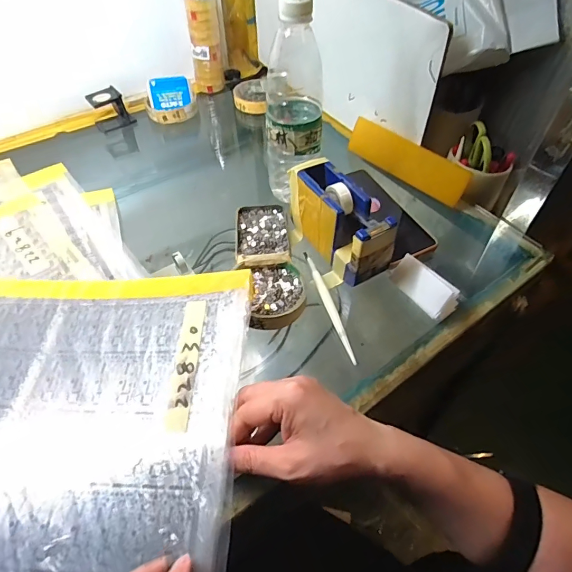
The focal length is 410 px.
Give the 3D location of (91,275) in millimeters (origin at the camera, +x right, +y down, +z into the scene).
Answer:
(-210, -12, 452)

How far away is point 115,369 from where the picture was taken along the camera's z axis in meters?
0.371

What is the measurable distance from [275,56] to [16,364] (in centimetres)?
38.4

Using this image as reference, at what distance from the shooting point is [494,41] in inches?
17.47

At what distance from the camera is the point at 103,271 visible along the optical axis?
0.455 metres

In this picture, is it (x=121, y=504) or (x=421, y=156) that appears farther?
(x=421, y=156)

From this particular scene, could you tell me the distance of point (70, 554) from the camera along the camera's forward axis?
0.970ft

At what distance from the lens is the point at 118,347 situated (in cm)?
38.3

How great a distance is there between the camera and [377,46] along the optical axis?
0.523 meters

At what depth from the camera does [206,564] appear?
27.8 cm

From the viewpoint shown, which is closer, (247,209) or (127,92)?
(247,209)

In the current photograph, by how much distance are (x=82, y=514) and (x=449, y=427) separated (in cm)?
107.1

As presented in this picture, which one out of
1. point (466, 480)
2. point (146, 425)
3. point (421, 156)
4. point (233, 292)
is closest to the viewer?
point (466, 480)

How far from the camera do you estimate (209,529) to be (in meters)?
0.287

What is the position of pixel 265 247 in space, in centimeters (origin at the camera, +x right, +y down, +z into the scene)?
(-2.3, -4.5, 47.2)

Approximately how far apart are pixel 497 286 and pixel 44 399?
46.1cm

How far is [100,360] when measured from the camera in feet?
1.240

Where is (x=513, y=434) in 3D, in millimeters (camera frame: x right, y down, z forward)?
(589, 384, 1056)

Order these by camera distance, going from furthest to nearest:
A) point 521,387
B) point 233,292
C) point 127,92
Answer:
point 521,387
point 127,92
point 233,292

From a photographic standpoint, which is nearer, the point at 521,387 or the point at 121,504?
the point at 121,504

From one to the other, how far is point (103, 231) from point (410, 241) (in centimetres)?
45.3

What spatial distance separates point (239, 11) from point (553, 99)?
0.564 m

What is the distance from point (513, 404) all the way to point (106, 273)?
1.015m
